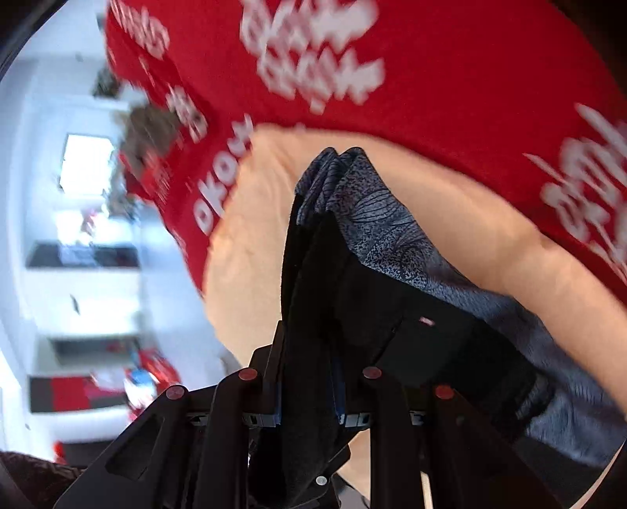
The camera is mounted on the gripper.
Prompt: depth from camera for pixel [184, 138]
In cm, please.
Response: Around 71.2 cm.

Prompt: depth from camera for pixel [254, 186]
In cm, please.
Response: Around 40.5 cm.

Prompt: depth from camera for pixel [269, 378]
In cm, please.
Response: Around 7.1 cm.

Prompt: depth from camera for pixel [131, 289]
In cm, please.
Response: Around 251.8 cm.

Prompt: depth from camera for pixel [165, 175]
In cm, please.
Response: Around 81.1 cm.

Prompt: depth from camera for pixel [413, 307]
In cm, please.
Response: Around 14.6 cm.

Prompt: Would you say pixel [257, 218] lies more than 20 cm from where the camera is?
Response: Yes.

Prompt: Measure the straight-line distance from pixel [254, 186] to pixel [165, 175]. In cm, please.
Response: Around 67.2 cm.

